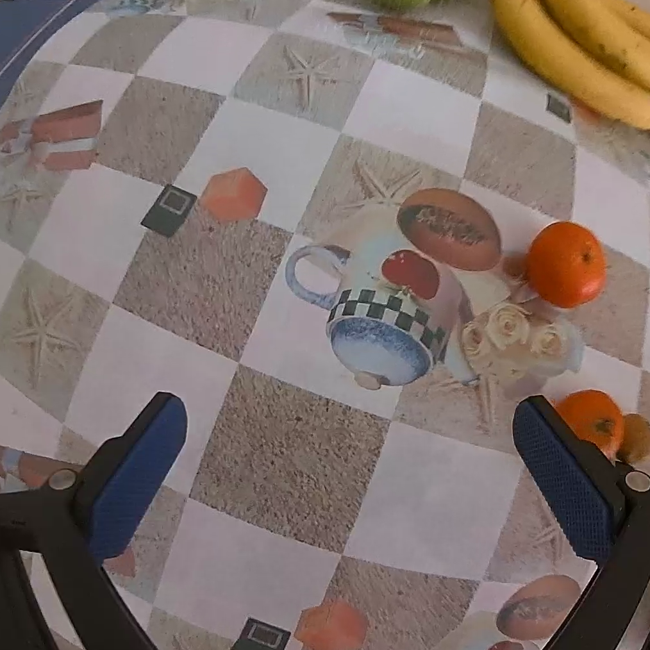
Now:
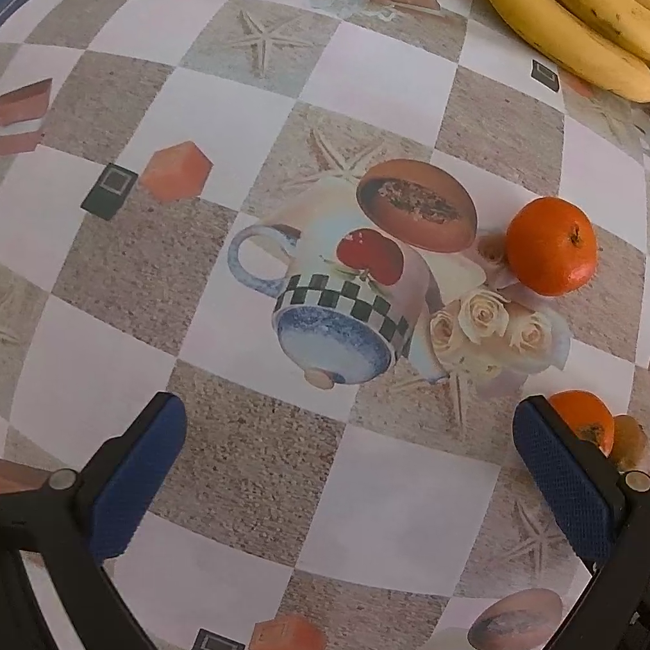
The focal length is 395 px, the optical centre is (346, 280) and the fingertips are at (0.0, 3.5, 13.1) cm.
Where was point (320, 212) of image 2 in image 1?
[366, 235]
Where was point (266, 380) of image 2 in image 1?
[321, 382]
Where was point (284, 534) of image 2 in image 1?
[334, 522]
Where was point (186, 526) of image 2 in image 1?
[242, 517]
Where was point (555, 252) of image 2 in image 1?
[569, 270]
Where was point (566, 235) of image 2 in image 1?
[579, 254]
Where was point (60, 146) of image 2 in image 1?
[115, 166]
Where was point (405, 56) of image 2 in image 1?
[434, 92]
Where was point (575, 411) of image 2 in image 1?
[590, 409]
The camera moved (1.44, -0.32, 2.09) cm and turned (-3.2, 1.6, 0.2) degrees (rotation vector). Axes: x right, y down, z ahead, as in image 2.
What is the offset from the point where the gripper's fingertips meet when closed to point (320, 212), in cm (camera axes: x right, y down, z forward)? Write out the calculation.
Same point in image 1: (366, 235)
Lens distortion: small
With the camera's turn undone = (366, 235) rotated by (3.2, -1.6, -0.2) degrees = (355, 212)
Parallax in x = 355 - 320 = 35 px
Pixels from centre = 355 - 346 = 9 px
Depth = (focal length * move right - pixels from centre * move ahead) / parallax = (395 * 1.44 - 9 * 2.09) / 35 = (568.8 - 18.81) / 35 = 549.99 / 35 = 15.7 cm
Right of the camera = (x - centre x) * depth / focal length = (320 - 346) * 15.7 / 395 = -1.0 cm
Down from the camera = (y - centre y) * depth / focal length = (212 - 280) * 15.7 / 395 = -2.7 cm
From the fingertips = (right, down, depth) - fingertips = (-1.0, -2.7, 15.7) - (0.0, 3.5, 13.1) = (-1.0, -6.2, 2.6) cm
If I closed now, would that point be between the fingertips? no
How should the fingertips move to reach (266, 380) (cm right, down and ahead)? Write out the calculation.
Same point in image 1: (321, 382)
Lens distortion: small
With the camera's turn undone = (321, 382) rotated by (3.2, -1.6, -0.2) degrees = (311, 359)
Parallax in x = 311 - 266 = 45 px
Pixels from centre = 311 - 346 = -35 px
Depth = (focal length * move right - pixels from centre * move ahead) / parallax = (395 * 1.44 - (-35) * 2.09) / 45 = (568.8 - (-73.15)) / 45 = 641.95 / 45 = 14.3 cm
Right of the camera ~ -3.0 cm
Down from the camera ~ 3.8 cm
From the fingertips = (right, down, depth) - fingertips = (-3.0, 3.8, 14.3) - (0.0, 3.5, 13.1) = (-3.0, 0.3, 1.2) cm
If I closed now, would that point be between the fingertips? maybe
